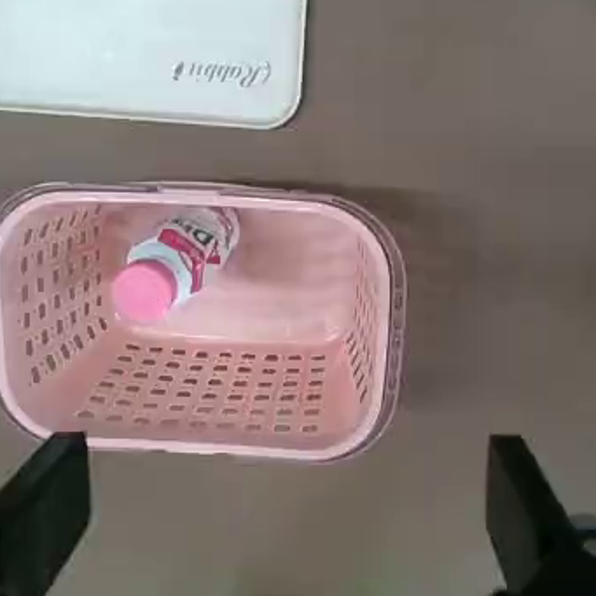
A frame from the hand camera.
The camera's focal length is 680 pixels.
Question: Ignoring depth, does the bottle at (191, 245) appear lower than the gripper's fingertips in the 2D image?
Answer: No.

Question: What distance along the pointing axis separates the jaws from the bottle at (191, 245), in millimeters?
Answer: 339 mm.

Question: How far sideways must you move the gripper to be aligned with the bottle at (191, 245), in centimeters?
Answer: Left by 9.7 cm.

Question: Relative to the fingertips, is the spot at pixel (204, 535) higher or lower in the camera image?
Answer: Lower.

